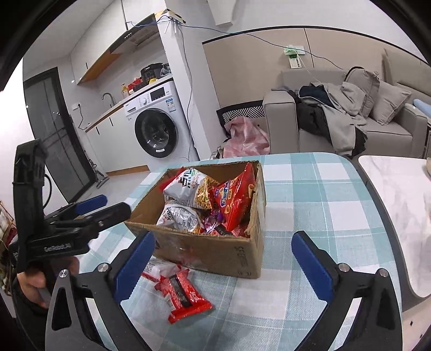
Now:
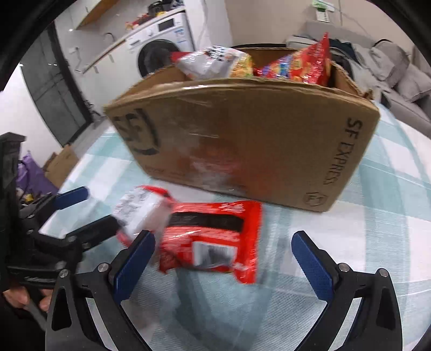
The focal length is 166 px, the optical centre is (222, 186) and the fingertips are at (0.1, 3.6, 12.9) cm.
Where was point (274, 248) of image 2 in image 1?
[225, 299]
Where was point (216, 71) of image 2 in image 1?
[187, 195]
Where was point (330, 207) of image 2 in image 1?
[259, 274]
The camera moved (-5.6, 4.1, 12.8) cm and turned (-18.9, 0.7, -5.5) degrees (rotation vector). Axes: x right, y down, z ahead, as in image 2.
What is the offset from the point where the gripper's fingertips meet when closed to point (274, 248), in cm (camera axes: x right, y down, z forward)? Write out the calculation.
Same point in image 1: (225, 299)
Lens distortion: too large to triangulate
Estimated depth: about 12.7 cm
Right of the camera: about 4.3 cm
Down from the camera: about 5.2 cm
From the fingertips = (right, down, depth) - fingertips = (4.3, 5.2, 12.7) - (0.1, 3.6, 12.9) = (4.2, 1.6, -0.2) cm
Is that point where the fingertips would close? maybe
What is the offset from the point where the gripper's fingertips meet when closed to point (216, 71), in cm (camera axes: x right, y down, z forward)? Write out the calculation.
Same point in image 1: (187, 195)
Lens distortion: too large to triangulate
Estimated depth: about 15.1 cm
Right of the camera: about -0.8 cm
Down from the camera: about -12.7 cm
From the fingertips = (right, down, depth) - fingertips = (-0.8, -12.7, 15.1) - (0.1, 3.6, 12.9) = (-0.9, -16.3, 2.2) cm
Is that point where the fingertips would close? no
